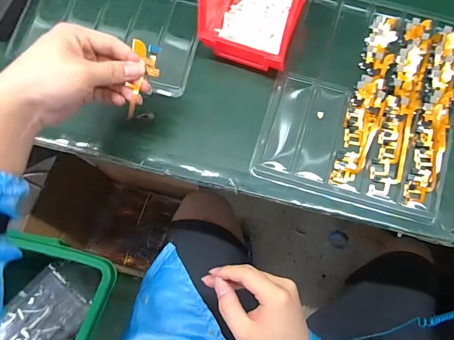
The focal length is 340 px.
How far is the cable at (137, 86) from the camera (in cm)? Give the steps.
Edge pixels: (141, 40), (130, 118)
Actual size ~ 8.1 cm
Size in the image = sqrt((141 - 130)**2 + (118 - 40)**2) = 79 px
Depth = focal length * actual size / size in the image = 340 * 8.1 / 79 = 34.9 cm
